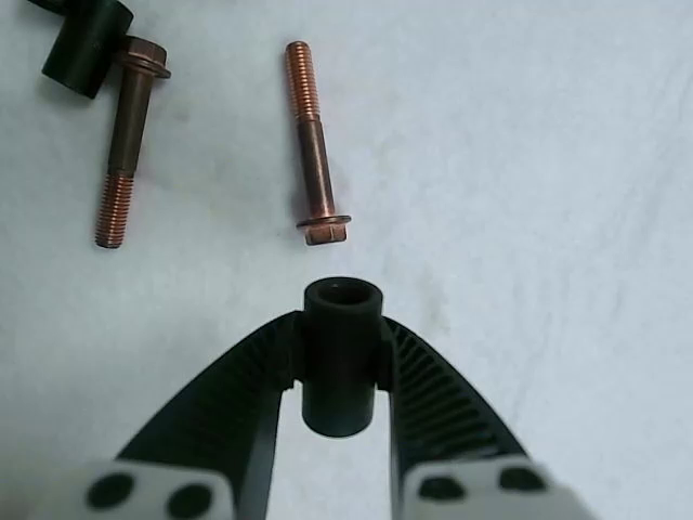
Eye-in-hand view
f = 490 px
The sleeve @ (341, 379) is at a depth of 12.9 centimeters.
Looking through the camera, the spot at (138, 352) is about 19.0 centimeters away.
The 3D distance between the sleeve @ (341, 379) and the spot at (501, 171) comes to 11.3 centimeters.
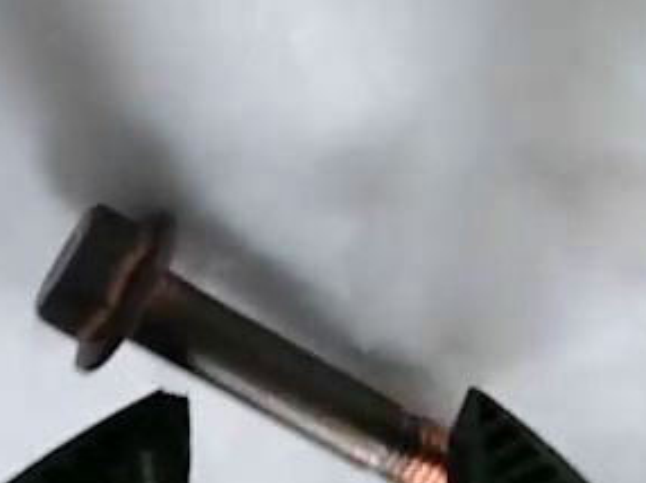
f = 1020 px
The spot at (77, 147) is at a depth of 12.2 centimeters.
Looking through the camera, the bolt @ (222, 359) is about 12.6 centimeters away.
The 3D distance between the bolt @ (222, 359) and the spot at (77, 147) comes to 3.2 centimeters.
